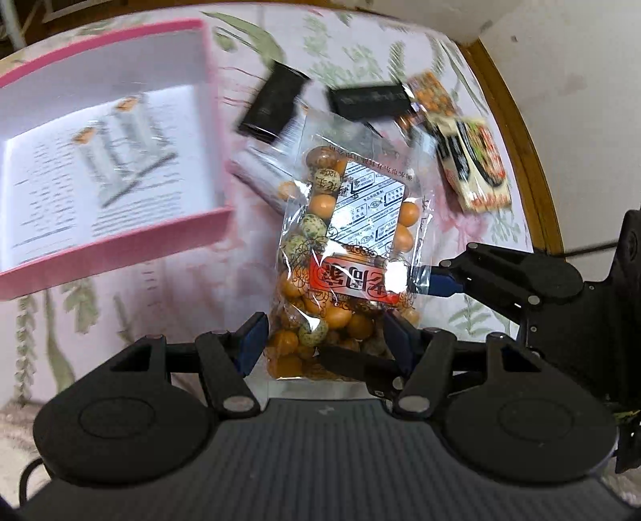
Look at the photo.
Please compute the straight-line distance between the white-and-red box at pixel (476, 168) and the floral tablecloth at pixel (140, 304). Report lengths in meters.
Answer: 0.46 metres
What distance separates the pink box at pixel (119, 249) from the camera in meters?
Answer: 0.18 metres
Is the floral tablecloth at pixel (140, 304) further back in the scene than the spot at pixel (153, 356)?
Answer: yes
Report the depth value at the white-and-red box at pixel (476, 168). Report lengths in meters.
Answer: 0.39 metres
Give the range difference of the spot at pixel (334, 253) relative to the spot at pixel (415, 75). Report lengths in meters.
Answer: -0.29 metres
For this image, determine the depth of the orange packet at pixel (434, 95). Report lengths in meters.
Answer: 0.42 metres
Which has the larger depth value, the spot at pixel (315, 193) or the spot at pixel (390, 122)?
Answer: the spot at pixel (390, 122)
